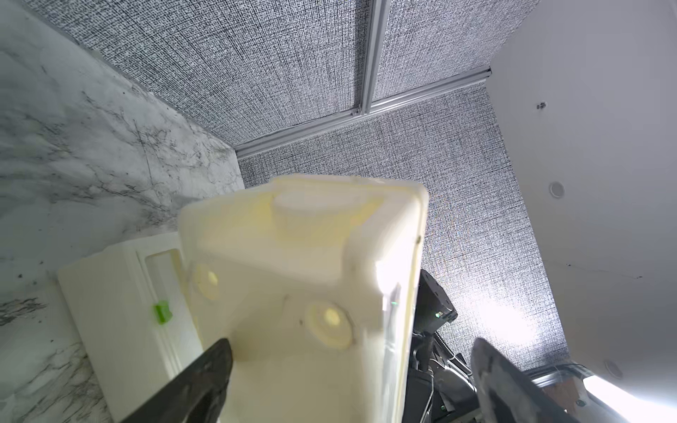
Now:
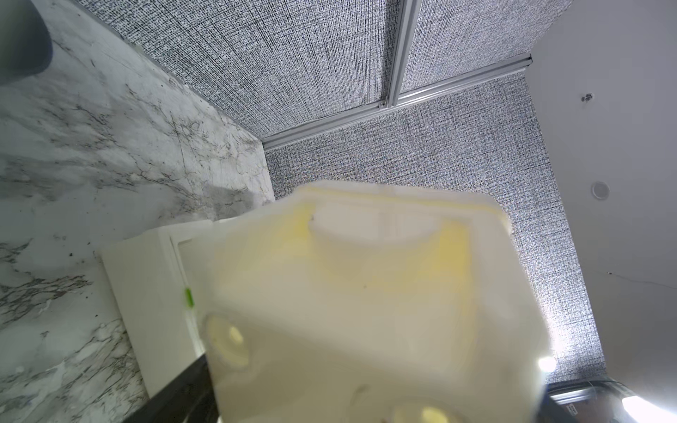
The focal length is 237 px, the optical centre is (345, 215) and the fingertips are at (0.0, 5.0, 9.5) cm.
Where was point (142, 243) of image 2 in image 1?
[104, 258]
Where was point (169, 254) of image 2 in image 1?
[135, 269]
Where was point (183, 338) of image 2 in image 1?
[152, 357]
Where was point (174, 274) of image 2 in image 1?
[141, 290]
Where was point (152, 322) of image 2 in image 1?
[118, 343]
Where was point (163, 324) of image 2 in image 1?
[129, 345]
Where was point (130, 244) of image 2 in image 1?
[90, 261]
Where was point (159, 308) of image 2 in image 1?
[125, 327]
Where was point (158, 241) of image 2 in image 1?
[122, 256]
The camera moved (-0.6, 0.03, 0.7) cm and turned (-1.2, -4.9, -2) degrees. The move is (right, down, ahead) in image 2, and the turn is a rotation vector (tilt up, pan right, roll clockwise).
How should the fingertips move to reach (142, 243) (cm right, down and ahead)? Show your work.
In image 1: (104, 258)
Lens distortion: small
With the camera's turn undone = (104, 258) rotated by (1.2, 4.9, 2) degrees = (142, 242)
Shift in y = 242 - 243 = -1 px, too small to triangulate
Estimated depth ~ 24.2 cm
Right of the camera ~ -20.8 cm
Down from the camera ~ 2.6 cm
Offset = (right, down, depth) - fingertips = (-20.8, 2.6, 24.2) - (0.0, 5.0, 9.5) = (-20.8, -2.4, 14.7) cm
Between the fingers? no
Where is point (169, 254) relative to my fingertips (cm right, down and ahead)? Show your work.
In image 1: (135, 269)
Lens distortion: small
With the camera's turn undone = (135, 269) rotated by (1.2, 4.9, 2) degrees = (168, 254)
Shift in x = 168 - 169 = -1 px, too small to triangulate
Estimated depth ~ 24.6 cm
Right of the camera ~ -18.4 cm
Down from the camera ~ 3.8 cm
Offset = (right, down, depth) - fingertips = (-18.4, 3.8, 24.6) - (0.0, 5.0, 9.5) = (-18.4, -1.2, 15.1) cm
Between the fingers? no
